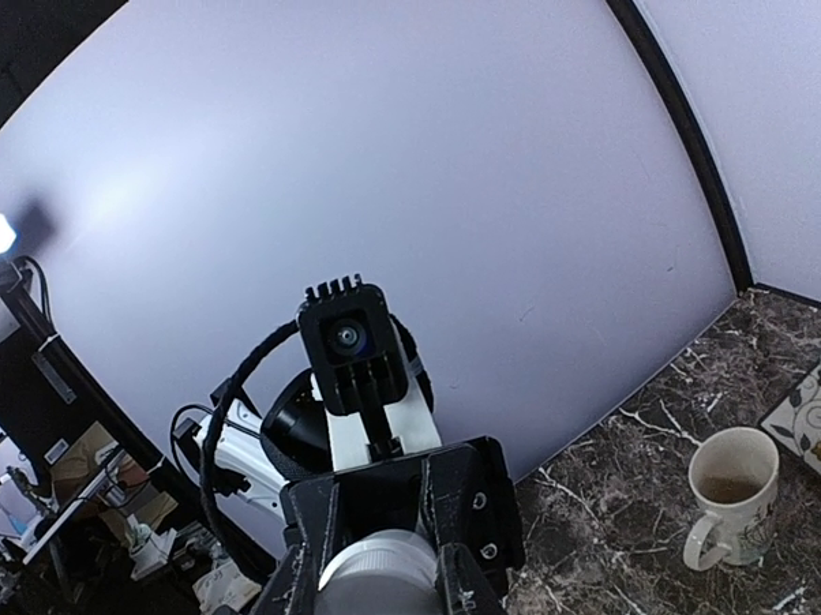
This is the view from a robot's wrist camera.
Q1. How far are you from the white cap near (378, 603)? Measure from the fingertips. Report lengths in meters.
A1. 0.017

